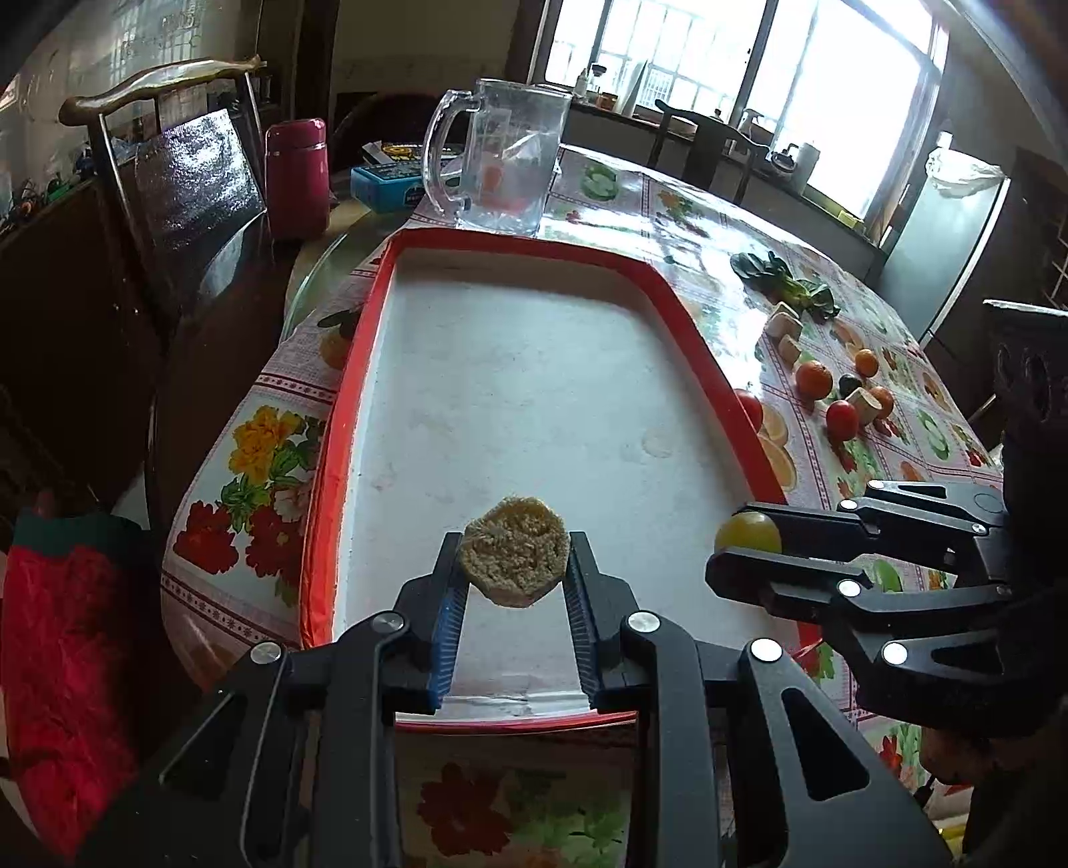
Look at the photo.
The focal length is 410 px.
Query: After swapping the red tomato at 843,423 with the rough beige chunk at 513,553, is the rough beige chunk on the left or right side of the red tomato at 843,423, as seen by the camera?
Result: Right.
Query: Approaching the red tomato at 843,423 to sweep it apart from the rough beige chunk: come at it from the right or left, in camera terms?
Result: Left.
